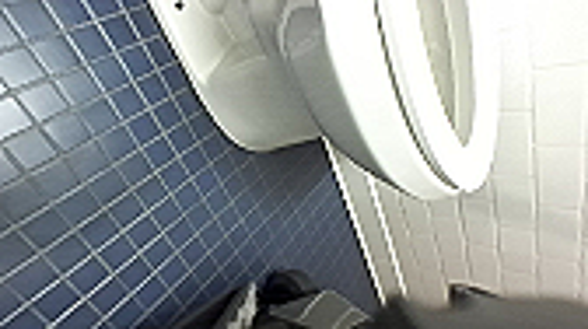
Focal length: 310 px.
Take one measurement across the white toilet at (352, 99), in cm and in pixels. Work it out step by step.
Actual size ≈ 50.2 cm
Endpoints: (204, 99), (495, 99)
Size in pixels = 495 - 204 = 291 px
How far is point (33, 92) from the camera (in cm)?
43.9
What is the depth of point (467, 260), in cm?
86.6
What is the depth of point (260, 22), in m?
0.44
